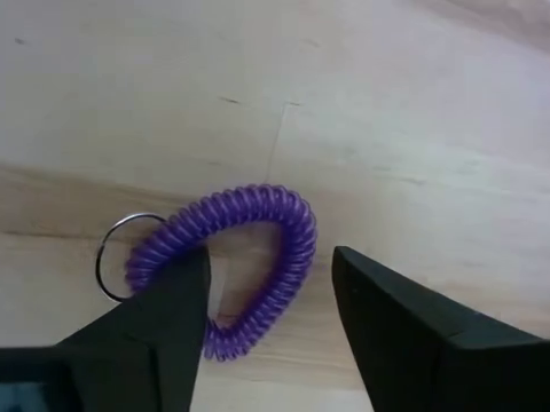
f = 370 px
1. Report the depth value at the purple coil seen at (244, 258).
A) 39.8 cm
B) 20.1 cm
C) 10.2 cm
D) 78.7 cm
C
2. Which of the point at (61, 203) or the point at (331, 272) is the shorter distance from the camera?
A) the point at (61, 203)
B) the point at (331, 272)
A
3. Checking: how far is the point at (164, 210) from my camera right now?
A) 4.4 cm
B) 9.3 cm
B
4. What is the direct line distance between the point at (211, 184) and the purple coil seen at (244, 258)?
2.2 cm
